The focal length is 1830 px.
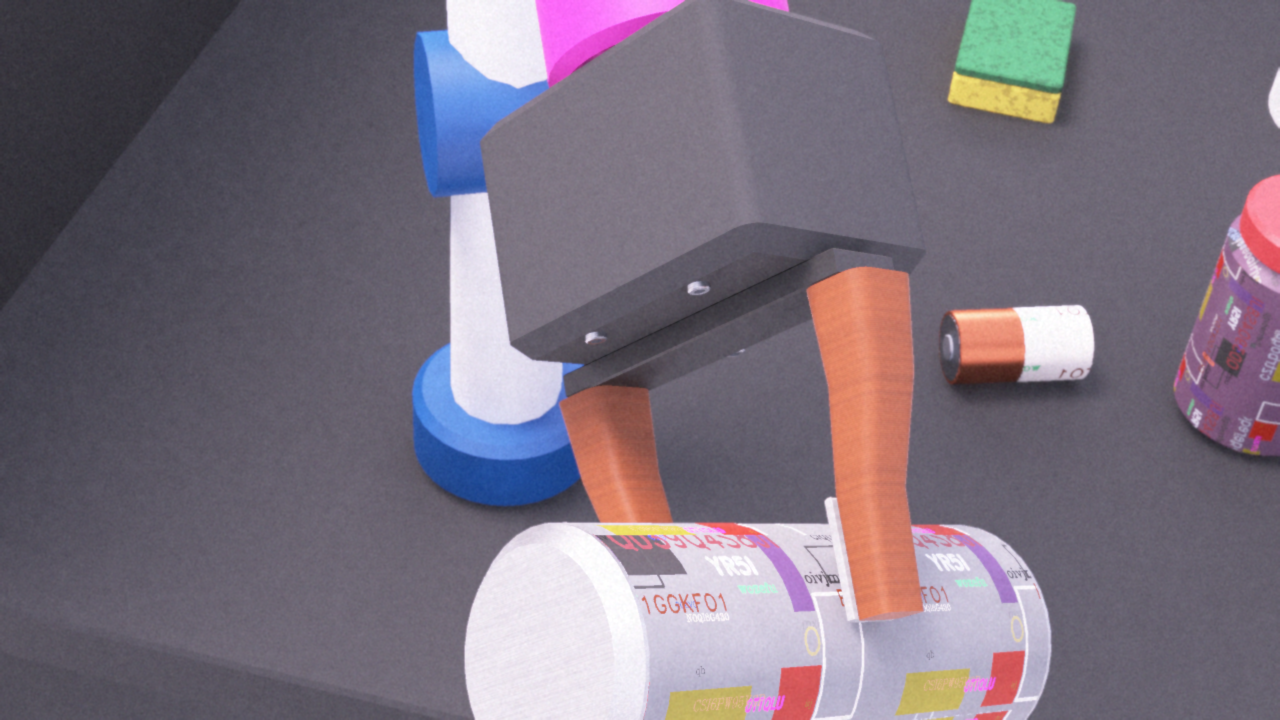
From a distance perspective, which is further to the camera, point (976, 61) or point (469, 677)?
point (976, 61)

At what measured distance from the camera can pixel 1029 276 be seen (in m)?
0.89

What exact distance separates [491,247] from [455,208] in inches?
0.78

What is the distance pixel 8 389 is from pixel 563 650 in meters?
0.51

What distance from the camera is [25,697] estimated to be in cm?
93.2

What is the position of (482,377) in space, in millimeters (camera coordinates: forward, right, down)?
(725, -62, 7)

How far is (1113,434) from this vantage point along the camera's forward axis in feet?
2.66

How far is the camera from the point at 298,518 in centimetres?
74.1

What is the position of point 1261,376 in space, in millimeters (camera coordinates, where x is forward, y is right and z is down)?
(770, 261, 7)

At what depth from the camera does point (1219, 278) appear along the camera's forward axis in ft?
2.54

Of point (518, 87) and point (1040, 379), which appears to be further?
point (1040, 379)

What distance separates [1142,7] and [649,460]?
0.75 m

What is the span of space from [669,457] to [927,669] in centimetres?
39.6

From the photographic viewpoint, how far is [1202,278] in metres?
0.90

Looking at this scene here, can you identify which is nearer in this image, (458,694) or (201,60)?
(458,694)

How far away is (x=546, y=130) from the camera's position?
0.42 m

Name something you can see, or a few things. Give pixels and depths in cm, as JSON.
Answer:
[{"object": "battery", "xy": [1015, 345], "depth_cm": 80.7}, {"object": "sponge", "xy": [1014, 57], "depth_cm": 98.4}]

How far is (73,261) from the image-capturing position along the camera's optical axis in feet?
2.78
